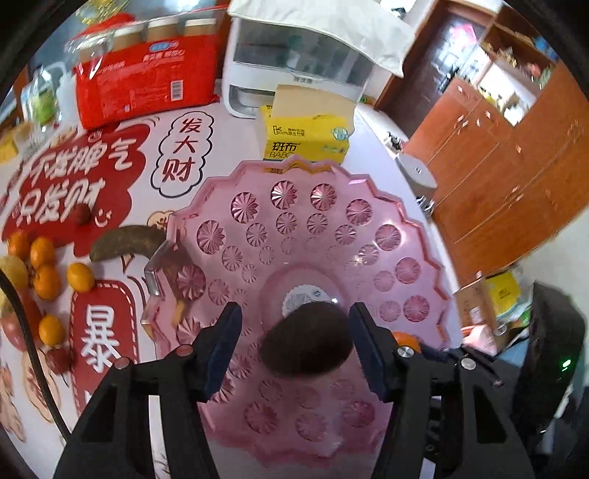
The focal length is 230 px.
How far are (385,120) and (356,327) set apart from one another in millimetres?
3032

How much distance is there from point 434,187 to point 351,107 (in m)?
1.043

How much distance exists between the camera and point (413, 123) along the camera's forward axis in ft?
6.982

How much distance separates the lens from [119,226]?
0.694 feet

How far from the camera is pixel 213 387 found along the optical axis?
0.069m

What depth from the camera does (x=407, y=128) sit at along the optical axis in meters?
2.239

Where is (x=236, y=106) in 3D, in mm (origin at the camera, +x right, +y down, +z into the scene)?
(-102, -259, 340)

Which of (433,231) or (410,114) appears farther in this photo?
(410,114)

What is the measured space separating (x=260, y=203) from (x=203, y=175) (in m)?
0.116

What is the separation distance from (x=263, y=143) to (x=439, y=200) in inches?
68.93

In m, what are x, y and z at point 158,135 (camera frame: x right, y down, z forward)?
(-0.226, -0.192, 0.294)

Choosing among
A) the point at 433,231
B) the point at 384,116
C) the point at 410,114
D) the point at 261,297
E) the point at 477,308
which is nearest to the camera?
the point at 261,297

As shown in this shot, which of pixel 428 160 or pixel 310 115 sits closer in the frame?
pixel 310 115

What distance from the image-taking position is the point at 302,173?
23.3 centimetres

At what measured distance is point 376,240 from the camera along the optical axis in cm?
25.1

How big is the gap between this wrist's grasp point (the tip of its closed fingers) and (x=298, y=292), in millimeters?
104

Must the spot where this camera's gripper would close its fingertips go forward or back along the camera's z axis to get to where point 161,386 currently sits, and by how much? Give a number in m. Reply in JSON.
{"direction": "back", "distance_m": 0.075}

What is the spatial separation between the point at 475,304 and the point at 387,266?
1311 mm

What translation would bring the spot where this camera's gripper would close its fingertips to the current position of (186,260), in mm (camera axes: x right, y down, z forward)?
(-84, -26, 34)

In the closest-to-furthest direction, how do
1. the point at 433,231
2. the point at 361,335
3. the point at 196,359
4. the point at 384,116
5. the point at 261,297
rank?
the point at 196,359, the point at 361,335, the point at 261,297, the point at 433,231, the point at 384,116

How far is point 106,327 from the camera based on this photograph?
160 millimetres

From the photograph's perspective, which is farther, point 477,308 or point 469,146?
point 469,146

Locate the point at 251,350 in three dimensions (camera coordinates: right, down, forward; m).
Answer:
(-0.036, 0.086, 0.178)

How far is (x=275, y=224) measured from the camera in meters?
0.237

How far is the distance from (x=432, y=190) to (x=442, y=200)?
0.581 metres

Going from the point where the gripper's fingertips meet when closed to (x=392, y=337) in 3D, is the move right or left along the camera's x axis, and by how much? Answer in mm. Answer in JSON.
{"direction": "right", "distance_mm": 43}

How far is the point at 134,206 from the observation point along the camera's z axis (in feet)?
0.751
